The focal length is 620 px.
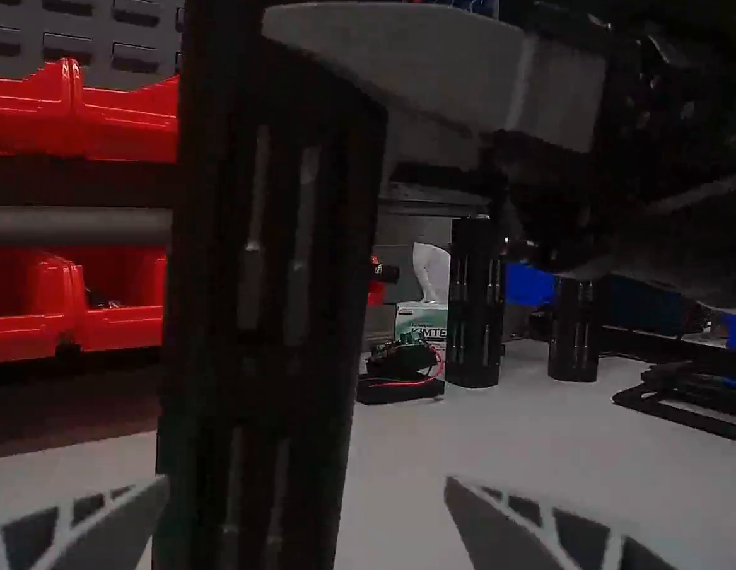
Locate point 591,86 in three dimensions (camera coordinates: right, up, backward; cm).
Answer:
(5.5, 4.9, -15.2)

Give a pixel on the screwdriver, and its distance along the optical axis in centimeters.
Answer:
(253, 345), 16.0 centimeters

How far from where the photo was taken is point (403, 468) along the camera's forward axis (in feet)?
1.583

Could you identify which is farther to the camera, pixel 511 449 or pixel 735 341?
pixel 735 341

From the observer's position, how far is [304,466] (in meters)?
0.170

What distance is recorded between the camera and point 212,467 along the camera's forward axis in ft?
0.536

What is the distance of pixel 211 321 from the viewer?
157mm

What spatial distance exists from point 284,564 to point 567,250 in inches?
5.08

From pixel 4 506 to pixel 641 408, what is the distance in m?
0.615

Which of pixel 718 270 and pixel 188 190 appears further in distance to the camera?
pixel 718 270

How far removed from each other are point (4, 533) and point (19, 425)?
1.674 ft

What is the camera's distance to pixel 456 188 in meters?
0.214

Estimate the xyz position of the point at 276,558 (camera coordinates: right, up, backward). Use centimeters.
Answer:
(-2.6, -8.0, -17.2)

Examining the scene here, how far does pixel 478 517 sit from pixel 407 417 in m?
0.519

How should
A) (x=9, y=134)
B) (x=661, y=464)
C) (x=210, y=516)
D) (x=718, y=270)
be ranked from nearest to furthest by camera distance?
(x=210, y=516), (x=718, y=270), (x=9, y=134), (x=661, y=464)

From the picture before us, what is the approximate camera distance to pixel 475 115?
14.7 centimetres

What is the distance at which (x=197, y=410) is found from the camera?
0.160 metres

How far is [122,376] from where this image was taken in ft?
2.272
